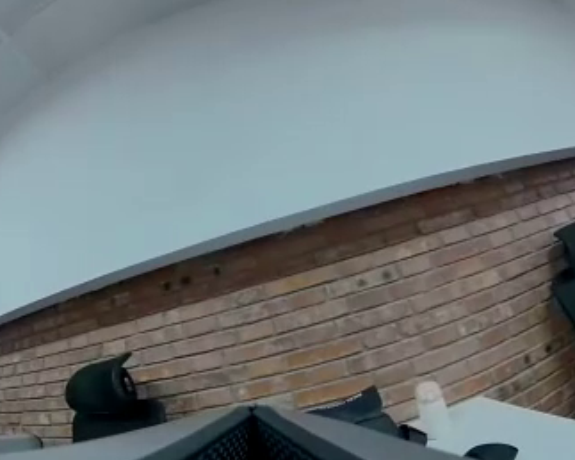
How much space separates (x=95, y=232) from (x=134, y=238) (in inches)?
7.15

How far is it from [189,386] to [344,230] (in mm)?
717

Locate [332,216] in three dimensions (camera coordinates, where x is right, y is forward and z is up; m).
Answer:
(0.150, 0.913, 0.046)

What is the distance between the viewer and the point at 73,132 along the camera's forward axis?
0.98 m

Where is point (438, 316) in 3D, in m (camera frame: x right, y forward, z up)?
(0.471, 0.751, -0.249)

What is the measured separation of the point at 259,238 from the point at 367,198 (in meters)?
0.37

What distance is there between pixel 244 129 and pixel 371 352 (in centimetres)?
82.3

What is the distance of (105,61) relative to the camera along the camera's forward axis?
3.517 feet

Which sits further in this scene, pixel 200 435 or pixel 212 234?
pixel 212 234

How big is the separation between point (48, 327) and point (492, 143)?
185.5 centimetres

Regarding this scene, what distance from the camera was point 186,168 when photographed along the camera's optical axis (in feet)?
2.85

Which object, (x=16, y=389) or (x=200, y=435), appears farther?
(x=16, y=389)

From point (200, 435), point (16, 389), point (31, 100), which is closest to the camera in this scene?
point (200, 435)

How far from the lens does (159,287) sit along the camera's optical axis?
2.848 feet

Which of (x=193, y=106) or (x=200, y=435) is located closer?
(x=200, y=435)

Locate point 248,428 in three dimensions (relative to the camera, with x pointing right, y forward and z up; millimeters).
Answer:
(-14, 84, -75)

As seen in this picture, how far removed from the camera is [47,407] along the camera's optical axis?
0.69 m

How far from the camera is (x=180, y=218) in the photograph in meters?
0.80

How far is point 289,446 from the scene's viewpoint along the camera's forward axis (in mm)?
71

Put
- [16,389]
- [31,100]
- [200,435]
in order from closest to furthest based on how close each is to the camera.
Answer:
[200,435] < [16,389] < [31,100]

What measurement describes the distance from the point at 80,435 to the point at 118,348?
339 millimetres

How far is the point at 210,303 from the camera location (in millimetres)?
829

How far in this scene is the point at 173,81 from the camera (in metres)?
1.02
